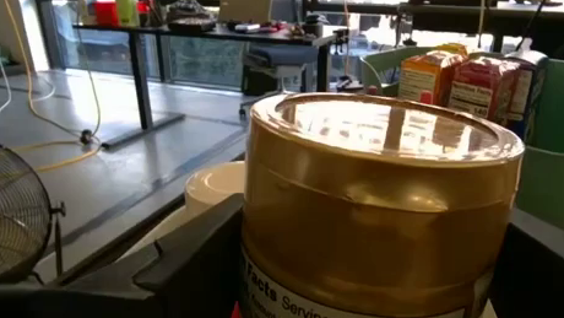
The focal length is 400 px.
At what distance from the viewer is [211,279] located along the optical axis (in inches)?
3.29

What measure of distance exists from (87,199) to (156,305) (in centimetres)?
219.4

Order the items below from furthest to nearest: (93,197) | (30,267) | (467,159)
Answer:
(93,197)
(30,267)
(467,159)

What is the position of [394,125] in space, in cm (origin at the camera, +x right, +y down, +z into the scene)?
(2.6, -0.8, 8.9)

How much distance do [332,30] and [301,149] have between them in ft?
7.092

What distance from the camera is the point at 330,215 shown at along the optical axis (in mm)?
70

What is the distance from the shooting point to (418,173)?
0.213 feet

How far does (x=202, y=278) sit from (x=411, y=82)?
0.331 meters

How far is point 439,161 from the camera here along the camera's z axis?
6.5 centimetres

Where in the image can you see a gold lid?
(381, 139)

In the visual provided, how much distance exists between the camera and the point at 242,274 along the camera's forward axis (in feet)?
0.301

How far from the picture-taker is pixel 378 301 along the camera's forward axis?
0.072 metres

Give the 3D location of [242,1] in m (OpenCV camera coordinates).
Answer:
(-0.226, -0.909, 2.289)

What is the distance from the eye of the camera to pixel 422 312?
74mm

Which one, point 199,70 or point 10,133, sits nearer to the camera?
point 10,133

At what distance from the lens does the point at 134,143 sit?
2712mm

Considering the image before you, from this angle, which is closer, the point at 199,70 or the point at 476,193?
the point at 476,193
